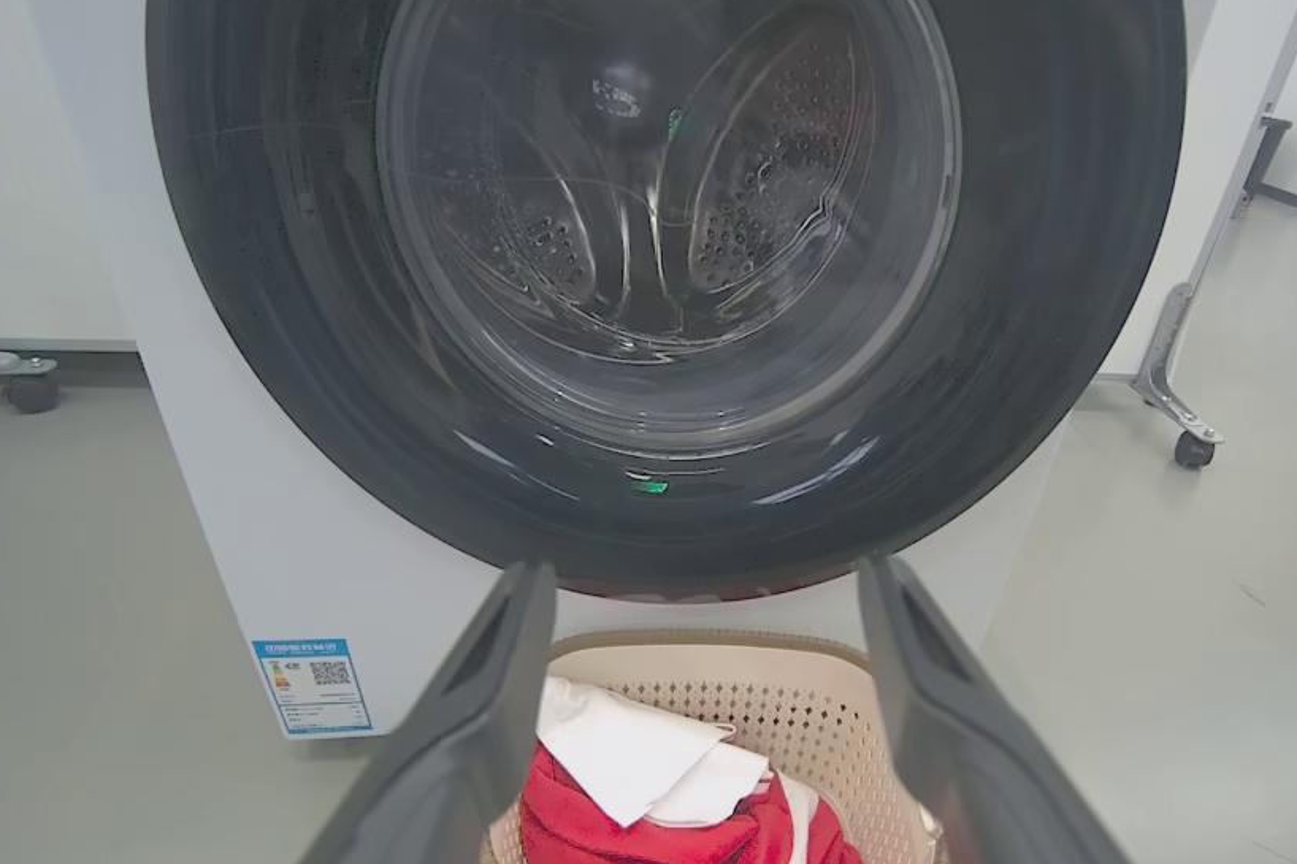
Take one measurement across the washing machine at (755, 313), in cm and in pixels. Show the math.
True size ≈ 51.2 cm
Edges: (127, 313), (1126, 313)
Size in the image = 1126 − 127 = 999 px
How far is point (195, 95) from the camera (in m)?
0.33
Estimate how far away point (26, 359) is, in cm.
106.5
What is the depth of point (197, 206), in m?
0.35
